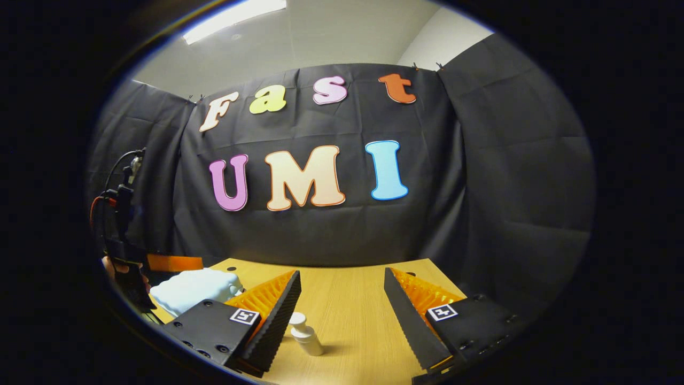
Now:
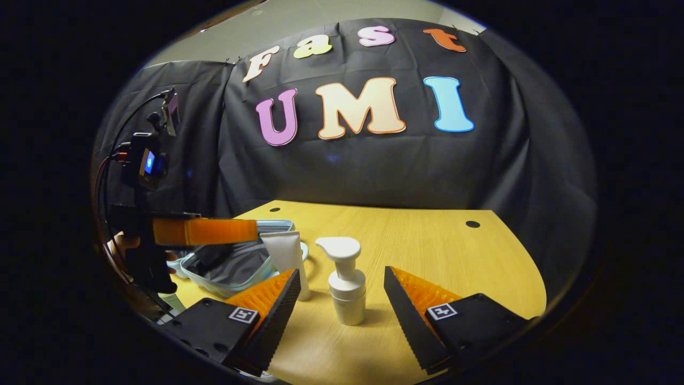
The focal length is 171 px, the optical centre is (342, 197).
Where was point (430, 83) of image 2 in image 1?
[371, 150]
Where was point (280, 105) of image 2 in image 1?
[232, 170]
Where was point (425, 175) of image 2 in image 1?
[363, 239]
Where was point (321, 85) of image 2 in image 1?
[271, 152]
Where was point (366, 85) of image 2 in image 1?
[312, 154]
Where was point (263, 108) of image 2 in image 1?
[216, 170]
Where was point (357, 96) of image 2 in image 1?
[302, 167]
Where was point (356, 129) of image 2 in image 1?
[300, 202]
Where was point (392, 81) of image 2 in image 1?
[336, 150]
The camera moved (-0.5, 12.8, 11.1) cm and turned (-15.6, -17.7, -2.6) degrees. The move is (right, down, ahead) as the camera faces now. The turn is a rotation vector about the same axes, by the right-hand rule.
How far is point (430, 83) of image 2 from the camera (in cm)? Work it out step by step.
Same point in image 1: (371, 150)
Lens distortion: too large to triangulate
Depth ≈ 52.2 cm
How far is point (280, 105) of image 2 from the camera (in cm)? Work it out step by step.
Same point in image 1: (232, 170)
Lens distortion: too large to triangulate
Depth ≈ 75.0 cm
